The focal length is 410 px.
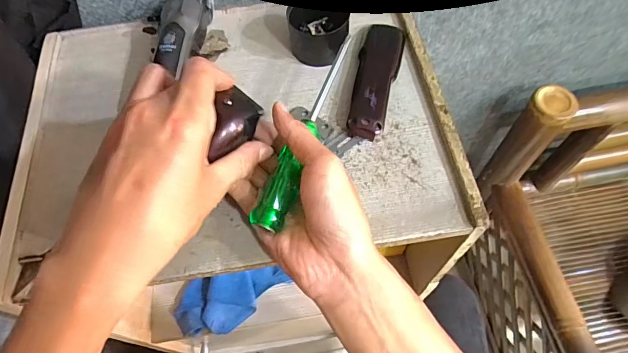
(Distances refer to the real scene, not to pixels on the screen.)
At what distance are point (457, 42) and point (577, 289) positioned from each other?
2.060 ft

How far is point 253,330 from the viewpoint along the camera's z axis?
786mm

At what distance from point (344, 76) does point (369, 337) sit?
0.249m

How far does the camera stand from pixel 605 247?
0.868 meters

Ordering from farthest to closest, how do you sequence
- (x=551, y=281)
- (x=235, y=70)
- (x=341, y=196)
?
(x=551, y=281) → (x=235, y=70) → (x=341, y=196)

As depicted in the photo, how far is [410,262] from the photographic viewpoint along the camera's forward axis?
581 millimetres

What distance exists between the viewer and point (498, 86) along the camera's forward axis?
0.715 meters

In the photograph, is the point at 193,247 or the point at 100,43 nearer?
the point at 193,247

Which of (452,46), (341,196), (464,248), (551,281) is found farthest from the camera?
(551,281)

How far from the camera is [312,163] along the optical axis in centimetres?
27.9

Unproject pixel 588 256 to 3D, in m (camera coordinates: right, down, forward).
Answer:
(0.593, 0.172, 0.886)

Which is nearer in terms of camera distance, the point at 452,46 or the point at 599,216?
the point at 452,46

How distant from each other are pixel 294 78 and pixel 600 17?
49.9 cm

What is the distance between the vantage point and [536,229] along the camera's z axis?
77.9 centimetres

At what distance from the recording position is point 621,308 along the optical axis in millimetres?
852

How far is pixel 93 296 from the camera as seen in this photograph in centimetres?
22.0

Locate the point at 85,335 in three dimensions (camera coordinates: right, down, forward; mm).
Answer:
(-126, 88, 225)

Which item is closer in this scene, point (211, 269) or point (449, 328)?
point (211, 269)

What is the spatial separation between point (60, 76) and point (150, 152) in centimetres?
28.3

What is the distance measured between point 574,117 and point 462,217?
17.90 inches

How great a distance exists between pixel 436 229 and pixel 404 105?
12.6 cm

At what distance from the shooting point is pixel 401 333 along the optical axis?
0.905 ft

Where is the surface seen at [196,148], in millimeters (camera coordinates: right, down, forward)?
(-70, -17, 244)
